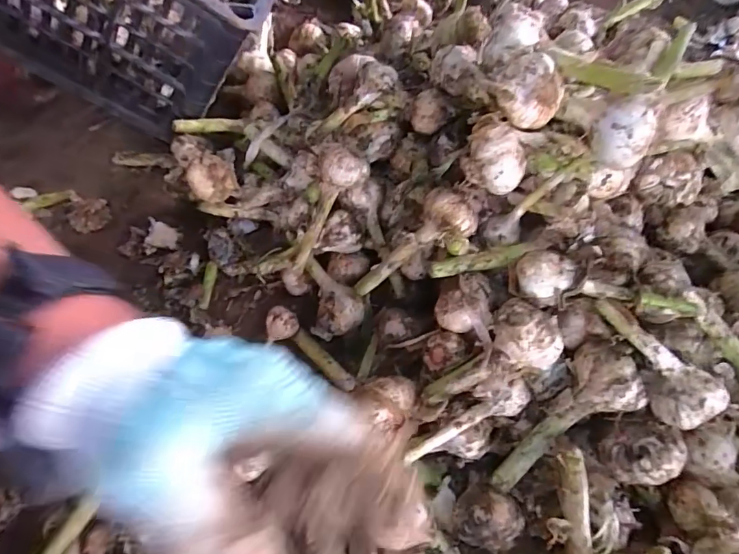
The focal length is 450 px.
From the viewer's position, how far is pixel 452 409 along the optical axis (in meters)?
0.351

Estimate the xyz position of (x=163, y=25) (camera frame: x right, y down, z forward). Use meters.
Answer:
(-0.203, -0.250, 0.460)

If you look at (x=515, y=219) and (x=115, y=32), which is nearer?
(x=515, y=219)

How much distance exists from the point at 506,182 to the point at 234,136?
1.285 feet

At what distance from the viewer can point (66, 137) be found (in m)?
0.608

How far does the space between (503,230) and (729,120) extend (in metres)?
0.304

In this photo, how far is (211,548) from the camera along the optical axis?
0.497 feet

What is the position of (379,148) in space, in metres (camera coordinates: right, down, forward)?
(0.011, -0.132, 0.464)

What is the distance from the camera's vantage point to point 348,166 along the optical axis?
1.312 ft

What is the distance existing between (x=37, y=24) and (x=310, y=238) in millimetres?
359

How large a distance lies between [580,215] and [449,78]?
0.164m

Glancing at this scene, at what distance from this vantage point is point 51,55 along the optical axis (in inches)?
20.07

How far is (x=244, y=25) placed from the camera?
43.1cm

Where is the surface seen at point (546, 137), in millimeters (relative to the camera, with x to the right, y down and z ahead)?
(134, -105, 331)

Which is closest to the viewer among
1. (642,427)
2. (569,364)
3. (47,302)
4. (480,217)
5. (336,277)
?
(47,302)

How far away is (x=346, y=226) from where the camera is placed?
0.424m

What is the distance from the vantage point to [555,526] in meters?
0.310

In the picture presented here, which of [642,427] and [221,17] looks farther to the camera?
[221,17]

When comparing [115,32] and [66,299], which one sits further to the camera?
[115,32]

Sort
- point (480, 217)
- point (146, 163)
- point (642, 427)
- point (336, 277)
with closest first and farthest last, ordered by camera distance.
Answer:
1. point (642, 427)
2. point (480, 217)
3. point (336, 277)
4. point (146, 163)

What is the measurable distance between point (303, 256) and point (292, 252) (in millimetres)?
17

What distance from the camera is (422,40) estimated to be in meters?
0.518

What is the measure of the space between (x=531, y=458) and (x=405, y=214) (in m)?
0.231
